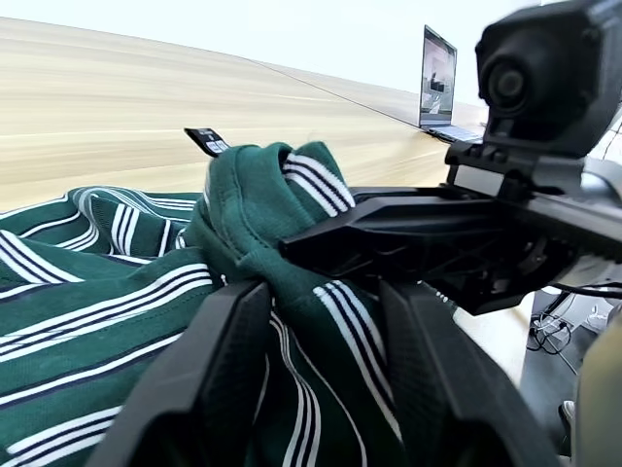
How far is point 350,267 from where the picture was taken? Roughly 9.5 centimetres from the viewpoint.
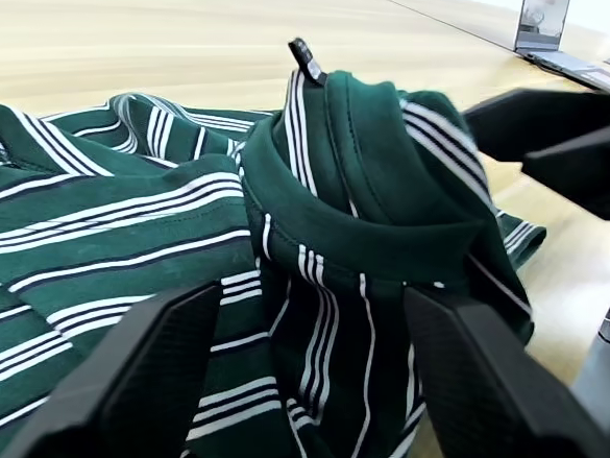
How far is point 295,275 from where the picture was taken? Roughly 11.2 centimetres from the viewpoint.
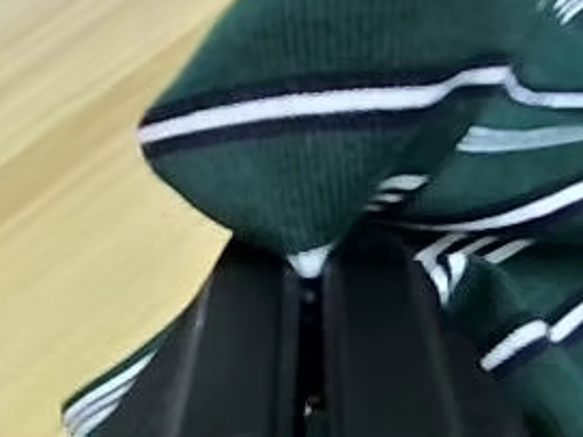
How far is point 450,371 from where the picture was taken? Roughly 6.5 centimetres from the viewpoint.
